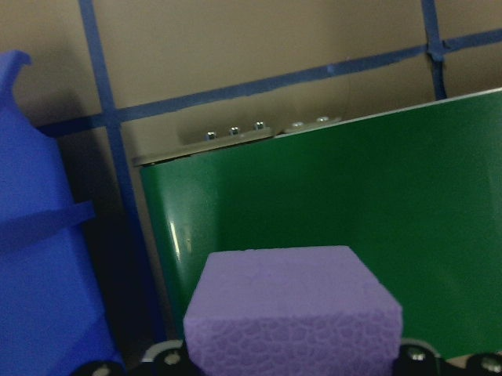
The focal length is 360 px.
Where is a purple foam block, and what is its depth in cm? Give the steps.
Pixel: (292, 311)
Opposite edges: (187, 310), (401, 310)
Size in the image = 401 - 187 = 214 px
Physical size ≈ 6.1 cm
Distance from the camera = focal length * physical size / size in the image = 360 * 6.1 / 214 = 10.3 cm
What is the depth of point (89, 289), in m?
0.26
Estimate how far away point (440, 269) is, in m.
0.21
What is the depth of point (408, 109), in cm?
20.1
